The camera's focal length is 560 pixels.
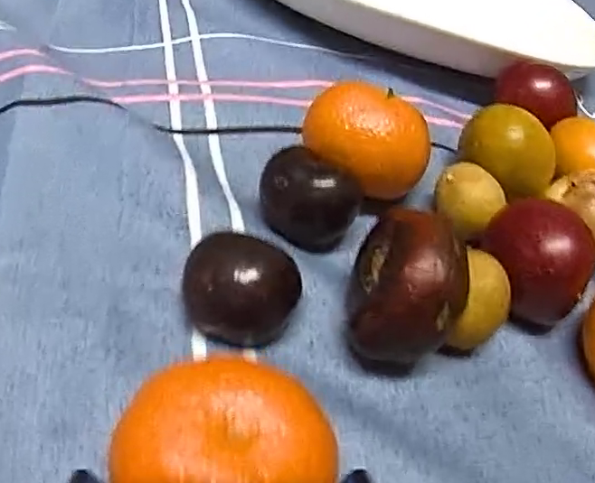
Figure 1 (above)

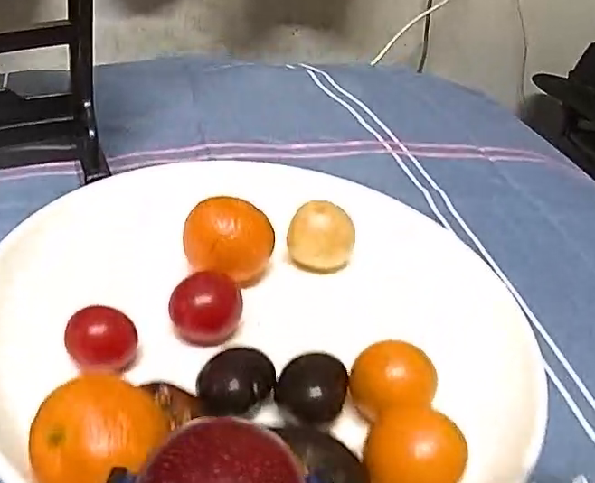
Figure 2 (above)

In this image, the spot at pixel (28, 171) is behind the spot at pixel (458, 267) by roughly 3 inches.
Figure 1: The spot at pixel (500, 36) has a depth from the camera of 13 inches.
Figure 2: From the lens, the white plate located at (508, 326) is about 10 inches away.
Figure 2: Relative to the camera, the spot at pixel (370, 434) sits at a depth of 7 inches.
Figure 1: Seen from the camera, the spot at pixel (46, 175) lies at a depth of 7 inches.
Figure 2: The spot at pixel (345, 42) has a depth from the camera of 42 inches.
